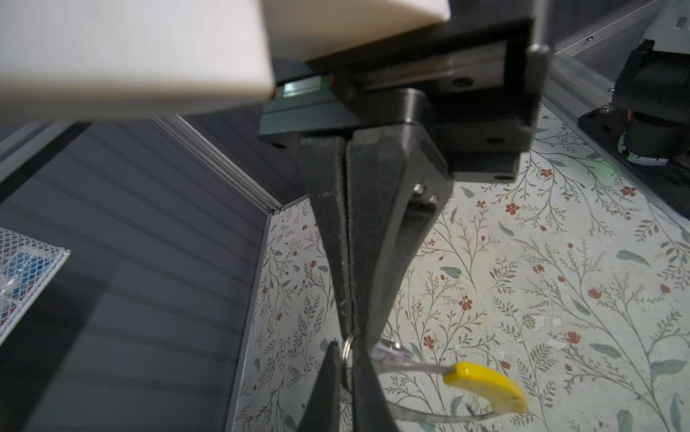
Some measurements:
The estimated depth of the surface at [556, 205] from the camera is 14 in.
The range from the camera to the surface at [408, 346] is 14 in.
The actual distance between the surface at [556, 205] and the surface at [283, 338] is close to 21 in.
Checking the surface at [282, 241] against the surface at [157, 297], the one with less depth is the surface at [157, 297].
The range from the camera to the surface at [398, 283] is 4 in.
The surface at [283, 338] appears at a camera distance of 19 in.
